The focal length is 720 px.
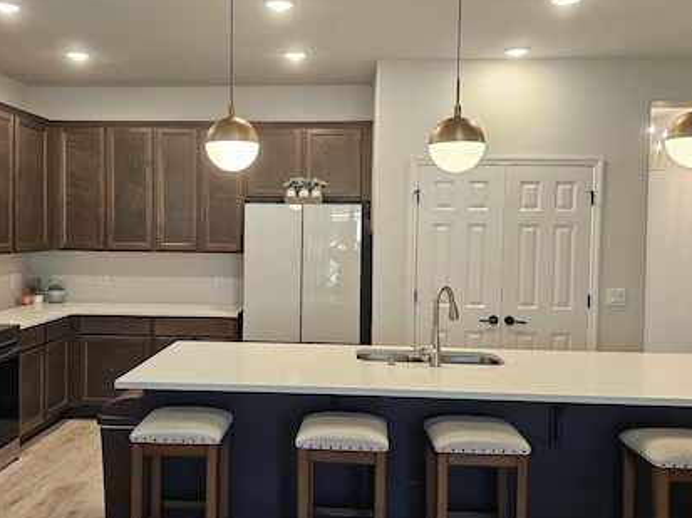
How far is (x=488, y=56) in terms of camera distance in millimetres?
4915

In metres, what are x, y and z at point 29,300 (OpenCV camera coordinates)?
(-2.59, 0.34, 5.70)

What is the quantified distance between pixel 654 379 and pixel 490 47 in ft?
8.14

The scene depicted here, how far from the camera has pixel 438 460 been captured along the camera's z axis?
9.26 ft

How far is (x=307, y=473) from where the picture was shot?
2.78 meters

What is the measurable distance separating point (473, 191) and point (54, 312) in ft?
10.5

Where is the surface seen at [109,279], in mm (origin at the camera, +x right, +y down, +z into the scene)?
(-2052, 175, 6107)

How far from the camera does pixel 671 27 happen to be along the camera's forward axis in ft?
14.1

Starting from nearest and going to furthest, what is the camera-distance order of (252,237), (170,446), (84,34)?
(170,446)
(84,34)
(252,237)

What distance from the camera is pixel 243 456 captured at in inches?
126

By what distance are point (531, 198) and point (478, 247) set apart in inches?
19.4

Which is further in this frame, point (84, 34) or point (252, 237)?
point (252, 237)

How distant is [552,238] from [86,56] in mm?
3485

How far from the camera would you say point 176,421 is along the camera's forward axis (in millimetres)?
2822

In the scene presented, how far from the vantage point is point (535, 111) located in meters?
5.05

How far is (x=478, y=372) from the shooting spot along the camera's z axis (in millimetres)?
3148

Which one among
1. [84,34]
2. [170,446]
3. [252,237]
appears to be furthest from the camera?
[252,237]

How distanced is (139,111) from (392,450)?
13.2ft

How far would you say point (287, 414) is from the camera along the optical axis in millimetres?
3203

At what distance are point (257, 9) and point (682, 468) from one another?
2965mm

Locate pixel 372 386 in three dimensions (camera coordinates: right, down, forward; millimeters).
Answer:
(101, 492, 2796)

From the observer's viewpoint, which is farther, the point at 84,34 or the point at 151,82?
the point at 151,82

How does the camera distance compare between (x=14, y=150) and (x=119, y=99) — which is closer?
(x=14, y=150)
